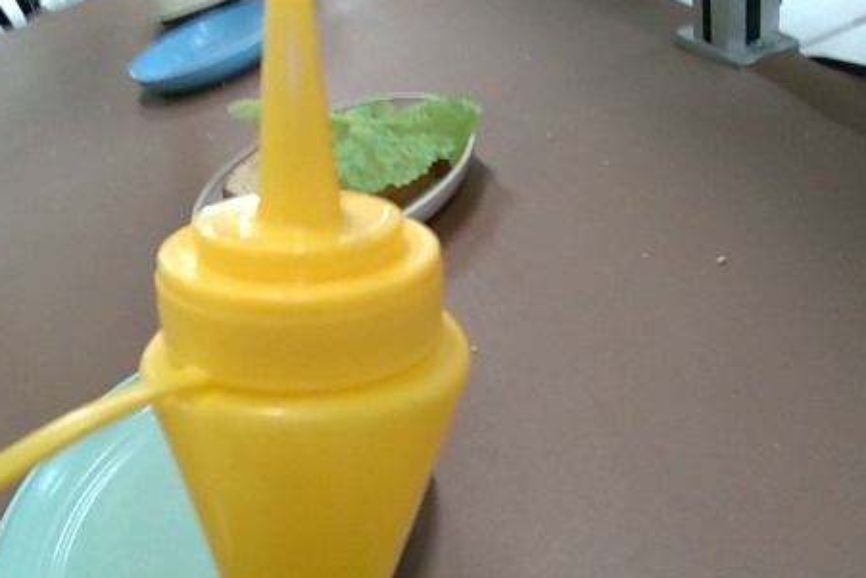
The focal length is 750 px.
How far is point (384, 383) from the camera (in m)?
0.097
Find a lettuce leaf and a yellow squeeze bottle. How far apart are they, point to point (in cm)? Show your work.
Lettuce leaf: pixel (388, 144), depth ≈ 46.1 cm
Yellow squeeze bottle: pixel (298, 292), depth ≈ 9.2 cm
Offset in the image plane ≈ 12.3 cm
Depth offset = 46.1 − 9.2 = 36.9 cm
Distance = √(offset in the image plane² + depth offset²) = √(12.3² + 36.9²) = 38.9 cm
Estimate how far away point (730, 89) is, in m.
0.460
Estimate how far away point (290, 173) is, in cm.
9.4
